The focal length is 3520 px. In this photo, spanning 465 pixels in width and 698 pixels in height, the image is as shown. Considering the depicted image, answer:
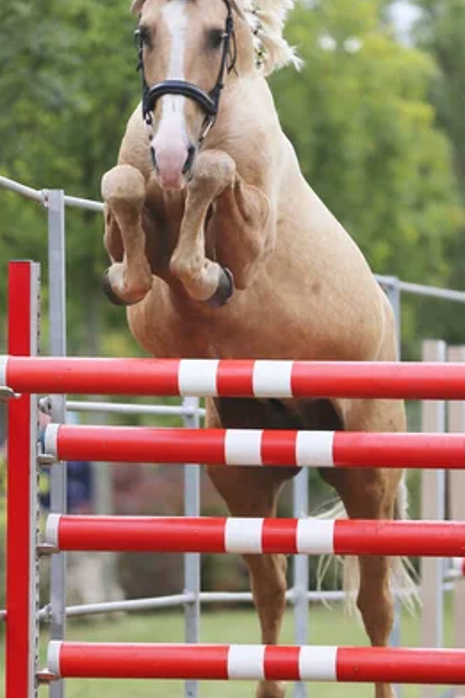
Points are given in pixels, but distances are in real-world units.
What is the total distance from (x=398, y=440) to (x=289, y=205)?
1.32 m

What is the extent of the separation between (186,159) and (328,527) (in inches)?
56.2

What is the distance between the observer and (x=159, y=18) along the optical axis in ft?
32.2

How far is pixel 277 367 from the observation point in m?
9.75

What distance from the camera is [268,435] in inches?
398

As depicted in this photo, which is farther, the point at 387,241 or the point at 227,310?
the point at 387,241

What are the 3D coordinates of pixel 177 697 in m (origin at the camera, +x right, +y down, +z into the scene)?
(-0.35, 2.19, 22.11)

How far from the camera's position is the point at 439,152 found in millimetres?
37987

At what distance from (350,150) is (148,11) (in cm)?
2361

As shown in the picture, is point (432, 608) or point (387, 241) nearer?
point (432, 608)

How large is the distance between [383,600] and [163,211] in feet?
9.79

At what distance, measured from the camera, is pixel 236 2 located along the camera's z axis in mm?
10279

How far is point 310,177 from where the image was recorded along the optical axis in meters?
33.4

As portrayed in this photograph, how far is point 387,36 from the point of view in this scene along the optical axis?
4096 cm

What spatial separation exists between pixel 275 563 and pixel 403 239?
22.7 m

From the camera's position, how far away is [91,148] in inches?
1188

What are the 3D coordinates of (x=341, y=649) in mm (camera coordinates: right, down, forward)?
(312, 861, 10098)

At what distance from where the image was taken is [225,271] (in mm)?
9892

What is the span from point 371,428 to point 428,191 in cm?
2600

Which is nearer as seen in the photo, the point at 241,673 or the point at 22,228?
the point at 241,673

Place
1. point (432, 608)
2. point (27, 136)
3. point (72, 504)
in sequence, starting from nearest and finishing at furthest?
point (432, 608), point (27, 136), point (72, 504)

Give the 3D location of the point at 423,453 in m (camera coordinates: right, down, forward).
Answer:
(0.53, 0.29, 9.82)

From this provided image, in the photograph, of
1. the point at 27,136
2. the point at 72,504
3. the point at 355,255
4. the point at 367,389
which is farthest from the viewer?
the point at 72,504
